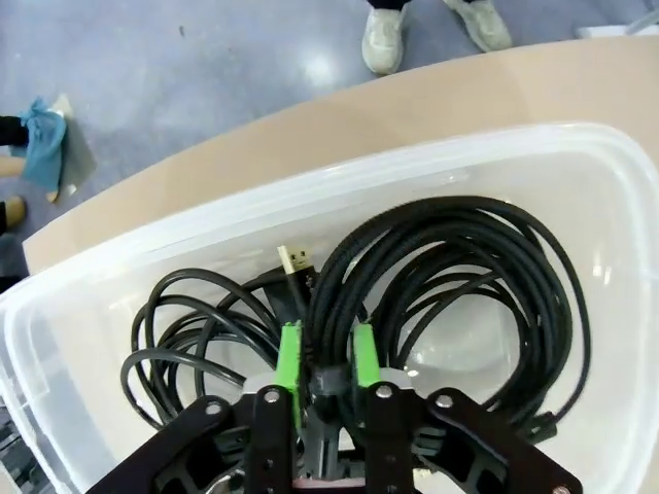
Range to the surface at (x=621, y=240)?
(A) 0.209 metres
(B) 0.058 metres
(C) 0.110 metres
(A)
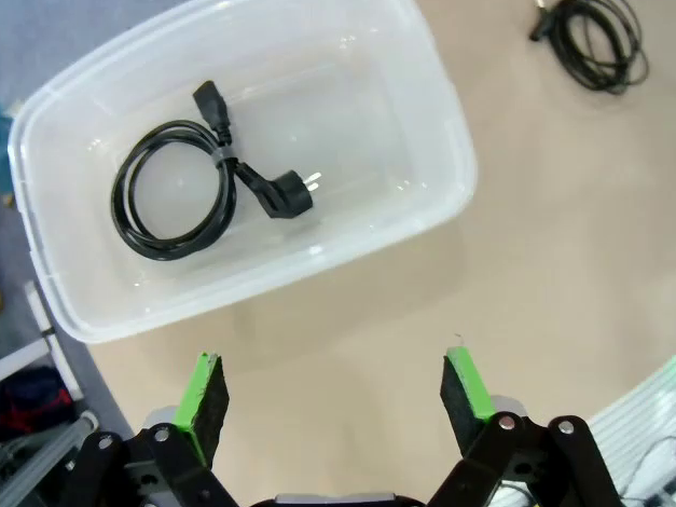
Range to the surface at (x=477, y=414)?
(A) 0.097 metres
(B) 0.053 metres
(A)
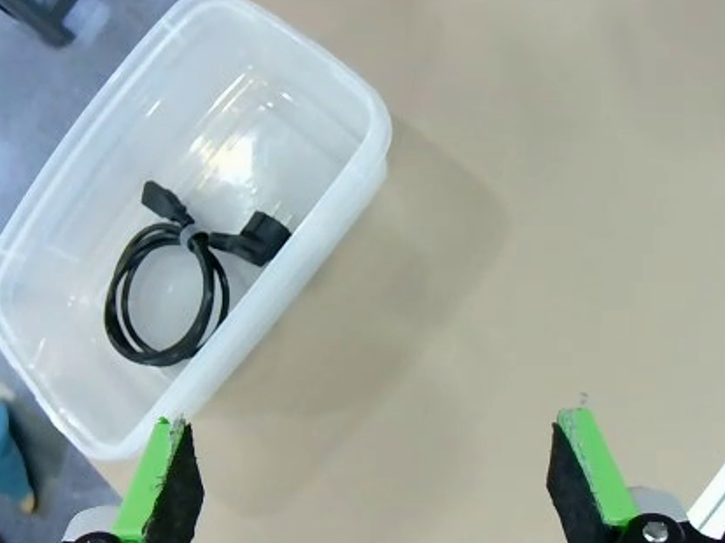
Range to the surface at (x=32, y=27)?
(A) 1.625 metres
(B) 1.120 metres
(A)
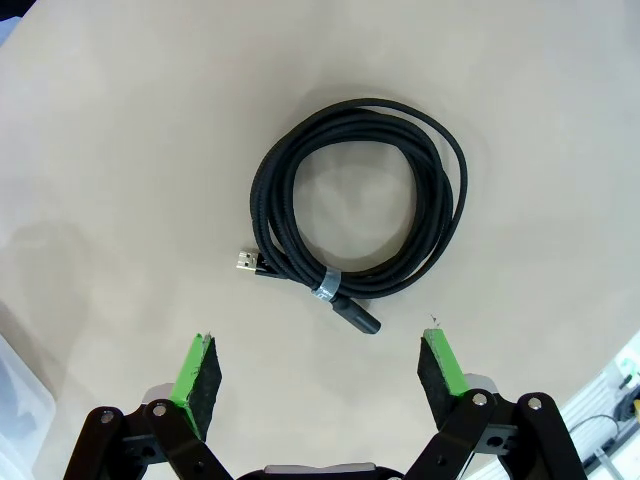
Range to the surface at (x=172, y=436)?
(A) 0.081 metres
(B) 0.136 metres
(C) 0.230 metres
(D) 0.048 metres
(A)
